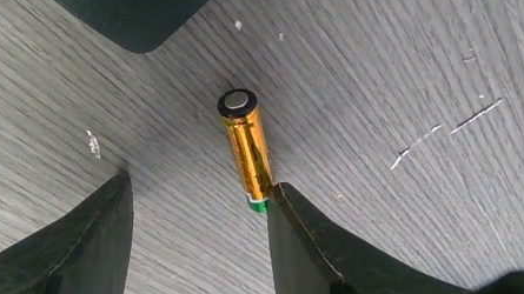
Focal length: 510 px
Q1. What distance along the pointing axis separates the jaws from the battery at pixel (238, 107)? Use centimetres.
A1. Approx. 0.7 centimetres

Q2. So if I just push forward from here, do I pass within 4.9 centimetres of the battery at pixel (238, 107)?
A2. Yes

